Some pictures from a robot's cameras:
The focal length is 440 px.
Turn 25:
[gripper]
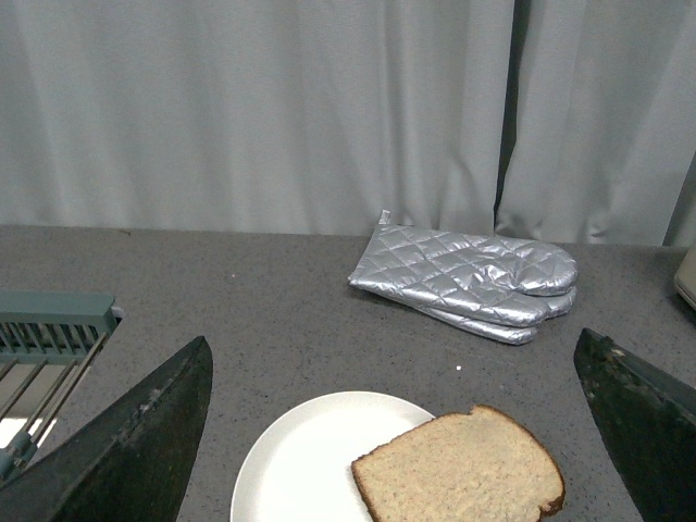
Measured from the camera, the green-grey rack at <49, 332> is 489mm away.
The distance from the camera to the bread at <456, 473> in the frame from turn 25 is 321mm.
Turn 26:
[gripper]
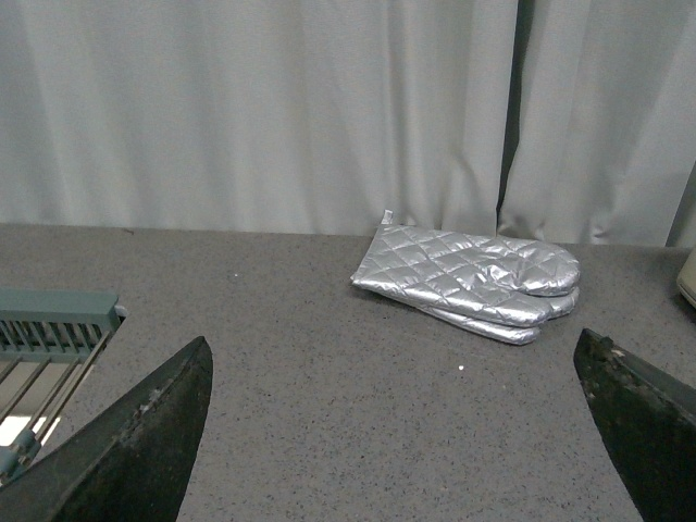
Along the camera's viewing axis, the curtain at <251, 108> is 561mm out.
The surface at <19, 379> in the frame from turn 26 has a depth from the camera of 456mm.
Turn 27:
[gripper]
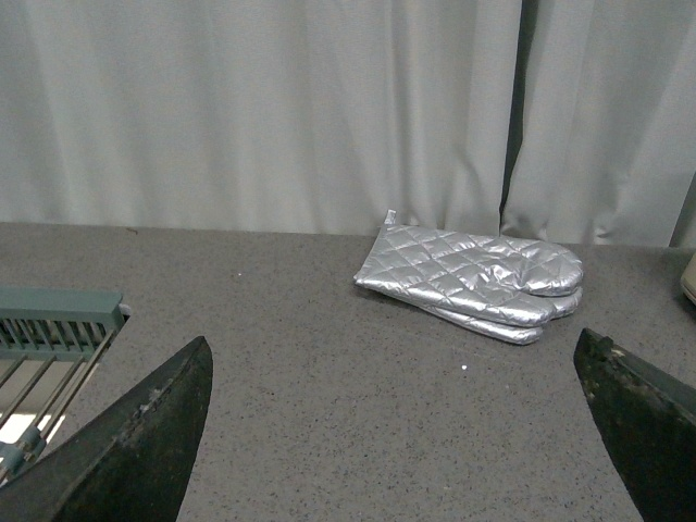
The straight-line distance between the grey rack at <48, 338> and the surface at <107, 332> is 76mm.
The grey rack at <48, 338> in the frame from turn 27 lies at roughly 498mm from the camera.
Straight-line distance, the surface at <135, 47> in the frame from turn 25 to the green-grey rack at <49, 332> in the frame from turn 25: 352mm.
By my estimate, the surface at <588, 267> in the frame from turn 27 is 603mm from the camera.
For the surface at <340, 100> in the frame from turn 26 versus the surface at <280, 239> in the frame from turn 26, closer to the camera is the surface at <340, 100> in the frame from turn 26.
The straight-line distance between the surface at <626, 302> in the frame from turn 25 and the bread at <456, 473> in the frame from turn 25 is 366mm.
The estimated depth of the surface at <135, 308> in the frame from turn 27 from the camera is 510mm.
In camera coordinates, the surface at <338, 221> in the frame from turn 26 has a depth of 641mm.
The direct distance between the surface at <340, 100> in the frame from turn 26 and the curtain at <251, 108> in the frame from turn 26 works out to 117mm.
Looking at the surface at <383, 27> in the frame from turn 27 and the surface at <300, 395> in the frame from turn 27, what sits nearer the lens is the surface at <300, 395> in the frame from turn 27.
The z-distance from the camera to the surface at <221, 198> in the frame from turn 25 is 628mm.
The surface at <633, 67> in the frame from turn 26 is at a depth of 529mm.
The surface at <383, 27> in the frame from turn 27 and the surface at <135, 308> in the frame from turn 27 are 440mm apart.
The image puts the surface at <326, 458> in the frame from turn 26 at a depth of 355mm.
